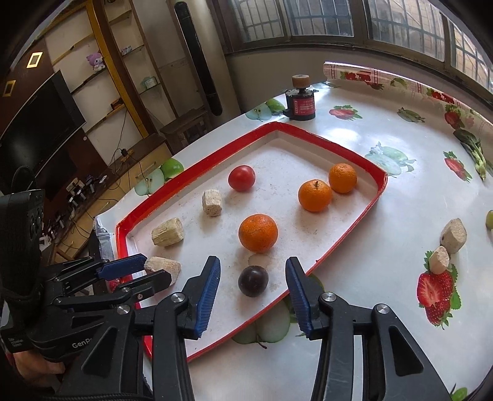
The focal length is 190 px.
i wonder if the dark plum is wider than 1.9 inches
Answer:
No.
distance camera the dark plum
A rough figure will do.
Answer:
6 inches.
